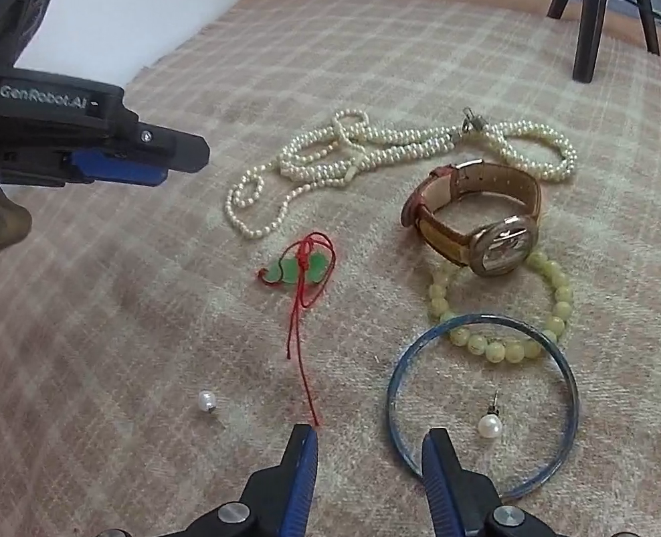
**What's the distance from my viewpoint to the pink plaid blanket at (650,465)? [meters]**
0.101 m.

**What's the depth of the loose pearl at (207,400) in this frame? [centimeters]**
16.0 cm.

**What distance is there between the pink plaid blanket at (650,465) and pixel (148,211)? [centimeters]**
30.3 cm.

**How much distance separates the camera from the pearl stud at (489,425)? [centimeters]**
12.7 cm.

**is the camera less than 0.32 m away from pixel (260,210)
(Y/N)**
Y.

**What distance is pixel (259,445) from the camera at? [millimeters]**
147 mm.

